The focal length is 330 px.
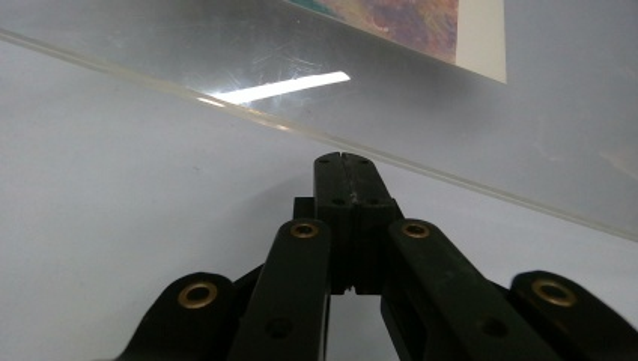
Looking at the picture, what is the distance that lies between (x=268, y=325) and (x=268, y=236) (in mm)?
74

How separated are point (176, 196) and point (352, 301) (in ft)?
0.25

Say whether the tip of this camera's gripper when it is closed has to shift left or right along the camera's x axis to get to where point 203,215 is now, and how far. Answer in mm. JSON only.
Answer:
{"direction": "left", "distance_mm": 53}

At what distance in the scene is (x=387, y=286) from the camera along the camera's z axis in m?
0.08

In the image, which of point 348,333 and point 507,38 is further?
point 507,38

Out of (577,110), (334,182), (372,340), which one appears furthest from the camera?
(577,110)

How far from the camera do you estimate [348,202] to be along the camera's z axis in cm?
8.1

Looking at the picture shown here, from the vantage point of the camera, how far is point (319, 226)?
0.245 feet

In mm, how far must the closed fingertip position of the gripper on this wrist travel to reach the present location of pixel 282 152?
38

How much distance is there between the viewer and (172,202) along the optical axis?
0.12 meters

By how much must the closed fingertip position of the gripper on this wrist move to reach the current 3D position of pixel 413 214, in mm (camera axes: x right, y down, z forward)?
(28, 6, 17)

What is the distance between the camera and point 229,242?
0.391 ft

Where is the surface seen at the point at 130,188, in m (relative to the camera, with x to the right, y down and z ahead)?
(-0.072, 0.003, 0.124)

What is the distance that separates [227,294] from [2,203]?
0.379 feet

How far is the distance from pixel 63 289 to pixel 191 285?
0.08 metres

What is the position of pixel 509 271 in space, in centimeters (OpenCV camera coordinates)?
(7.2, 3.5, 12.4)

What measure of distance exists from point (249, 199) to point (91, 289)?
61 millimetres

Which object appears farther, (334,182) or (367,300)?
(367,300)

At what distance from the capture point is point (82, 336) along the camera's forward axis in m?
0.10

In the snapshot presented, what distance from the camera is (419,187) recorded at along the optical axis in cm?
13.4

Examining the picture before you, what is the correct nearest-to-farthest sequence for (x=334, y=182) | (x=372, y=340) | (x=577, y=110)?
(x=334, y=182)
(x=372, y=340)
(x=577, y=110)

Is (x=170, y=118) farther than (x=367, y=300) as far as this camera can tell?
Yes

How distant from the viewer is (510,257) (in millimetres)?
126

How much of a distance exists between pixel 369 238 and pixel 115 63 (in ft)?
0.47

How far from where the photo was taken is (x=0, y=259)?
11.0 centimetres

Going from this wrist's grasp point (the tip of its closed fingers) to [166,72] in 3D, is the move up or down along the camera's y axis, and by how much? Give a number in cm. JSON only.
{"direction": "up", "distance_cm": 5.7}

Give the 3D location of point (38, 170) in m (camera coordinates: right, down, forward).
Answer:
(-0.107, -0.004, 0.124)
